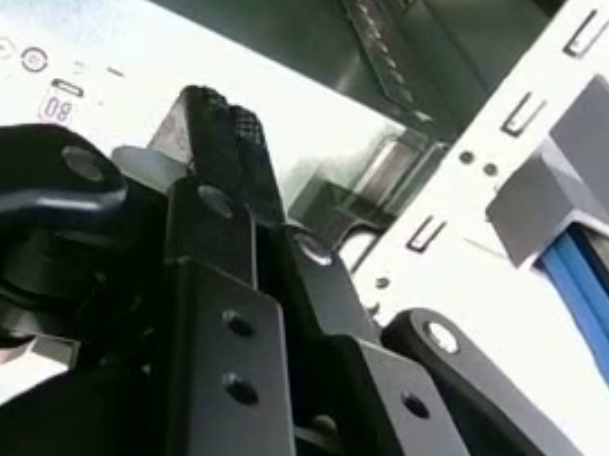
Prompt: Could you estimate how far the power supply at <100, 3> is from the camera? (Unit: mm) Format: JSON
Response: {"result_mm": 201}

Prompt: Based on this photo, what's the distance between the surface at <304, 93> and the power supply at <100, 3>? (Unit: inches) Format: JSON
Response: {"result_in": 2.1}

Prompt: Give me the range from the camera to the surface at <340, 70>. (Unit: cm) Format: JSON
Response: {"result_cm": 23.9}

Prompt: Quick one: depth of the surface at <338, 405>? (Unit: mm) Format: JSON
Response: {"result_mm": 98}

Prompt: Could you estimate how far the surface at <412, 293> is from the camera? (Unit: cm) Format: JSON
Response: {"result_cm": 24.0}

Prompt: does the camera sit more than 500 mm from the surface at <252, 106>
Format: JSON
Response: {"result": false}

